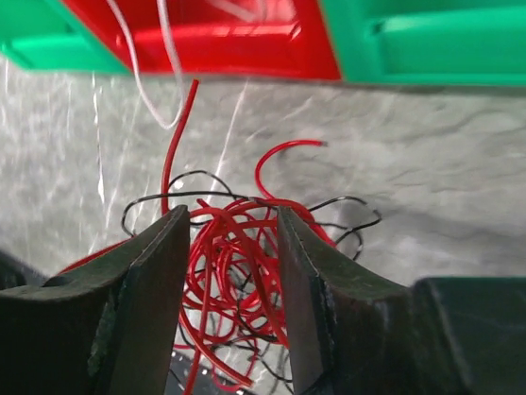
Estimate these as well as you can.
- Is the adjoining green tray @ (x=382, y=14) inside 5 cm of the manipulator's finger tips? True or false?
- False.
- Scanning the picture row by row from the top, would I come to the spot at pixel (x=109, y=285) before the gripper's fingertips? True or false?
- False.
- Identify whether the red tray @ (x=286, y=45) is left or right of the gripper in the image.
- Should be right.
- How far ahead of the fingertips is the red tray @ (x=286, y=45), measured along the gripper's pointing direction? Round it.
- The red tray @ (x=286, y=45): 4 cm.
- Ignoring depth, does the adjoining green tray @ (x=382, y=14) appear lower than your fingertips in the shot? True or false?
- False.
